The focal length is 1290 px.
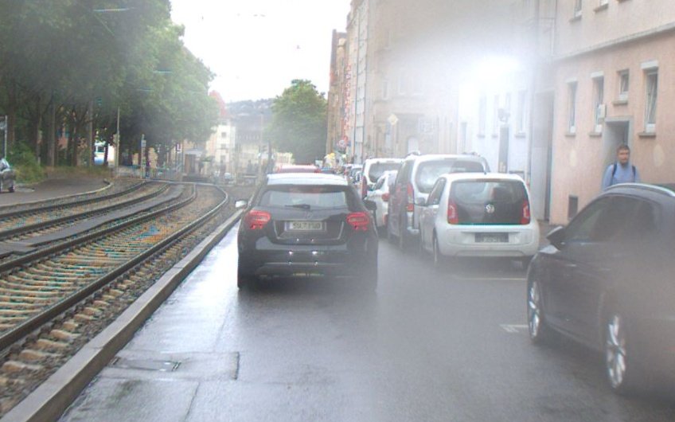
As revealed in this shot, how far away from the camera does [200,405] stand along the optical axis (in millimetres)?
8400

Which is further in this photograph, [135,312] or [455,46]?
[455,46]

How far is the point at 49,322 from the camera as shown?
1193cm

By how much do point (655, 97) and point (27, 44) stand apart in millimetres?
53775

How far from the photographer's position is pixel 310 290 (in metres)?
15.9

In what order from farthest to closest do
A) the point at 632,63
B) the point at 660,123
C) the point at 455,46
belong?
1. the point at 455,46
2. the point at 632,63
3. the point at 660,123

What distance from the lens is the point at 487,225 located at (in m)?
19.6

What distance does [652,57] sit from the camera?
81.7ft

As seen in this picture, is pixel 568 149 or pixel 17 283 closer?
pixel 17 283

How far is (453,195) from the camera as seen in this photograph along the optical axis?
19825 mm

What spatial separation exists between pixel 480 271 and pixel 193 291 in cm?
567

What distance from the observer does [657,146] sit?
24480mm

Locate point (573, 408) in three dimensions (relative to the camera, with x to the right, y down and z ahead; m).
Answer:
(1.52, 1.21, 8.35)

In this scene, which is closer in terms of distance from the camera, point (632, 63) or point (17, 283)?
point (17, 283)

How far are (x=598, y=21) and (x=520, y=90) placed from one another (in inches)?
396

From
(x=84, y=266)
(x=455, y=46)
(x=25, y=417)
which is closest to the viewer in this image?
(x=25, y=417)

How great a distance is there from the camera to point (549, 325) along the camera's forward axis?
11.6 meters

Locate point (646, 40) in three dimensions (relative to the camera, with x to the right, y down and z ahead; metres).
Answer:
(6.12, -3.23, 25.41)

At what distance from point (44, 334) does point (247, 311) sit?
2.47 meters

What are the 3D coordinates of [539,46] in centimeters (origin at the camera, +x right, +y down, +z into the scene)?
(571, -443, 3620)

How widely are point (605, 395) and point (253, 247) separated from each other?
288 inches

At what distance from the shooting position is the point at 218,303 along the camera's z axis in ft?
47.4

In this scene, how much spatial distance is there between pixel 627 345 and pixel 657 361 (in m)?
0.52
